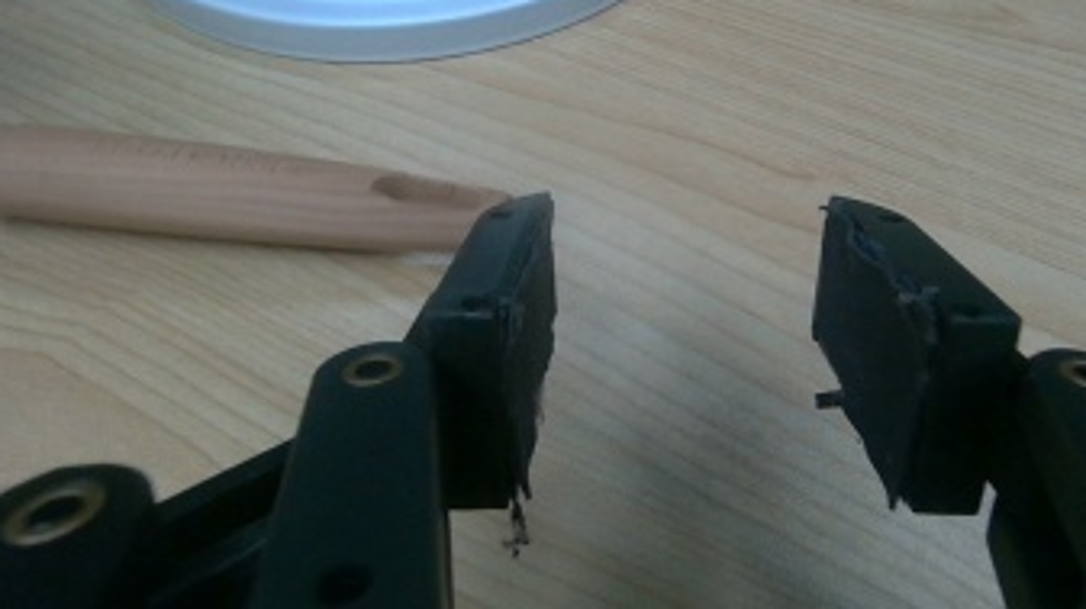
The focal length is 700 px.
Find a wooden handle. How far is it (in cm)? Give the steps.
Position in the image: (37, 172)
Endpoints: (212, 237), (222, 147)
Span in pixels = √((222 - 212)² + (237 - 147)²) = 91 px
Physical span ≈ 2.0 cm
Depth = focal length × physical span / span in pixels = 700 × 2.0 / 91 = 15.4 cm
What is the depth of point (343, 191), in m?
0.15
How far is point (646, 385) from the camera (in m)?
0.14
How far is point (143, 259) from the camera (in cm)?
15.4
